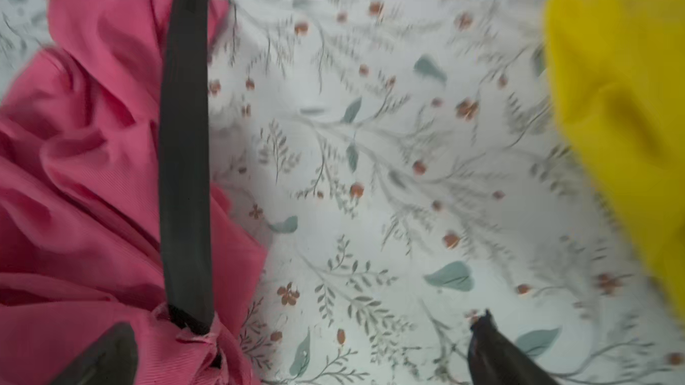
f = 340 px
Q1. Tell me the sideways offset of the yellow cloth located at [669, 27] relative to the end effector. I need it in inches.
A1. Estimate: 9.1 in right.

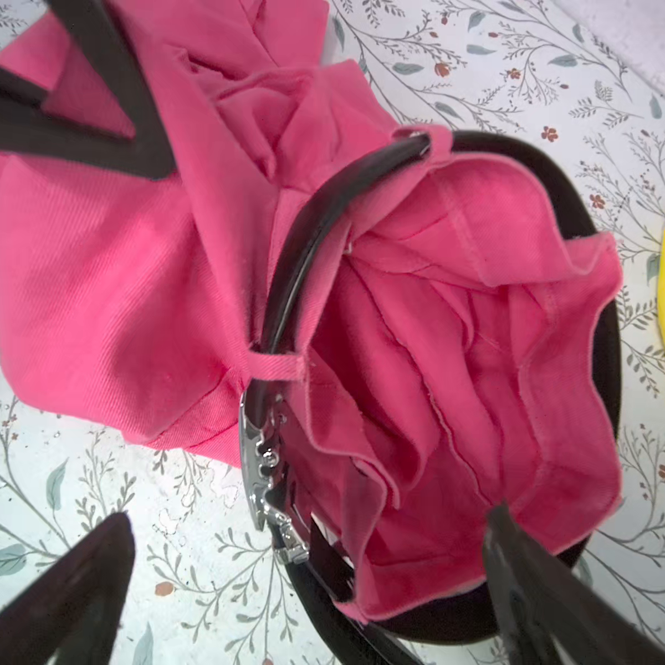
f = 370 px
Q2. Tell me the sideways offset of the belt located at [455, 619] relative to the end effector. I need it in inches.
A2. Estimate: 3.1 in right.

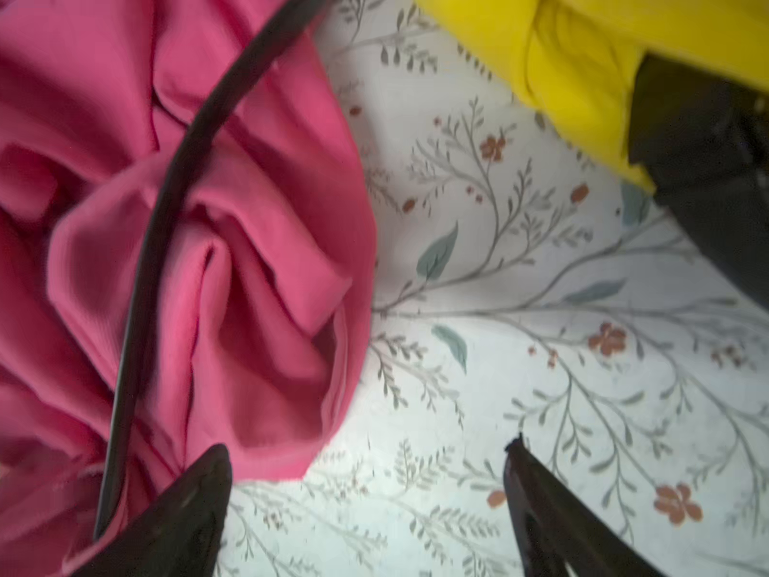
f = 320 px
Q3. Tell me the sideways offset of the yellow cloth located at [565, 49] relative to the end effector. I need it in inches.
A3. Estimate: 3.3 in right.

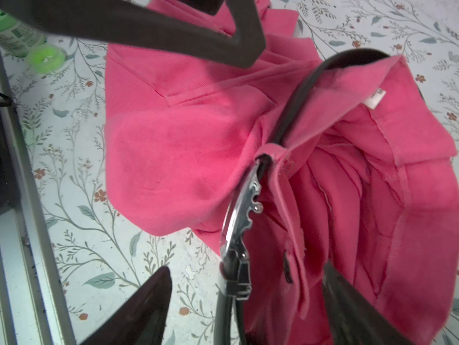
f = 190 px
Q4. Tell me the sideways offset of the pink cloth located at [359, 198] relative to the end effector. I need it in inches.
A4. Estimate: 4.8 in right.

